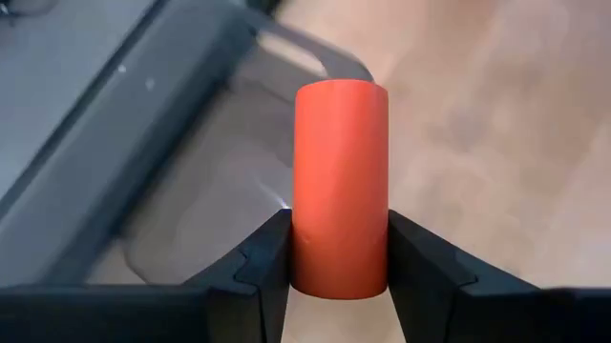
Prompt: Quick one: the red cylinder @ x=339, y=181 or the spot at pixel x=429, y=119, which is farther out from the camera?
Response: spot at pixel x=429, y=119

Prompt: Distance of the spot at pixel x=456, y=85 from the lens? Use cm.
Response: 22.4

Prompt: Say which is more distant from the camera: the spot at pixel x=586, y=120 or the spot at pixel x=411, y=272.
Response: spot at pixel x=586, y=120

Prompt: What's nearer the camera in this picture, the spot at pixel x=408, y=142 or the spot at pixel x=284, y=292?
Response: spot at pixel x=284, y=292

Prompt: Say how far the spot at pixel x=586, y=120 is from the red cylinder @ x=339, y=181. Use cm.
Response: 21.5

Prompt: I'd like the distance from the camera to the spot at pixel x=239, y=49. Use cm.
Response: 24.8

